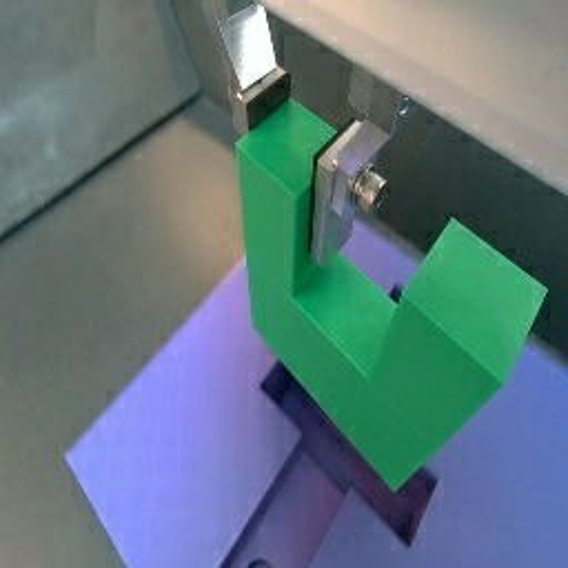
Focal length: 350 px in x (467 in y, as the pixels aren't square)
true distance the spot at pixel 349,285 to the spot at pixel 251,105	7.6 cm
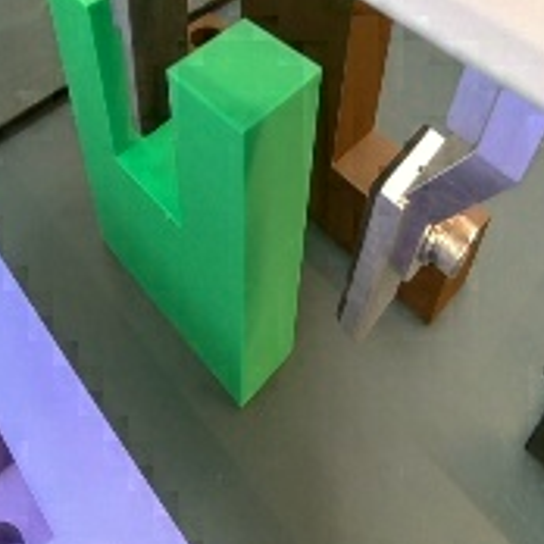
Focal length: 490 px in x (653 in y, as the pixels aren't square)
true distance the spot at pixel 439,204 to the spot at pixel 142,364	13.6 cm
